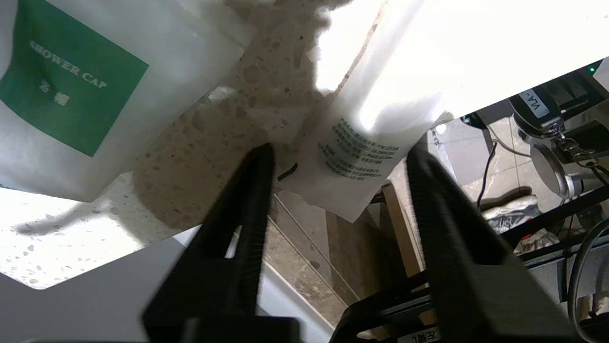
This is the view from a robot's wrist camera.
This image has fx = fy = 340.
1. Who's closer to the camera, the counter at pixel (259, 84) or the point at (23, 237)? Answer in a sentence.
Checking the counter at pixel (259, 84) against the point at (23, 237), the one with less depth is the counter at pixel (259, 84).
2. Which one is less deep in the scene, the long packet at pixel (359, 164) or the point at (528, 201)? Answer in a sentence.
Between the long packet at pixel (359, 164) and the point at (528, 201), the one that comes first in depth is the long packet at pixel (359, 164).
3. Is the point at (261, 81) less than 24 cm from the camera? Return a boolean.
True
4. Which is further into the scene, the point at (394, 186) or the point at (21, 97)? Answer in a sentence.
In this photo, of the point at (394, 186) and the point at (21, 97), the more distant one is the point at (394, 186).
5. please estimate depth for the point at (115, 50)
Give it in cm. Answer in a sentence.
The point at (115, 50) lies at roughly 8.5 cm from the camera.
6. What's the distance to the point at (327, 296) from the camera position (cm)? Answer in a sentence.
Seen from the camera, the point at (327, 296) lies at a depth of 67.9 cm.
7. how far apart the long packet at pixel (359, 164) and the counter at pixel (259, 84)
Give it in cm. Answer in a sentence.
Between the long packet at pixel (359, 164) and the counter at pixel (259, 84), the distance is 4.2 cm.
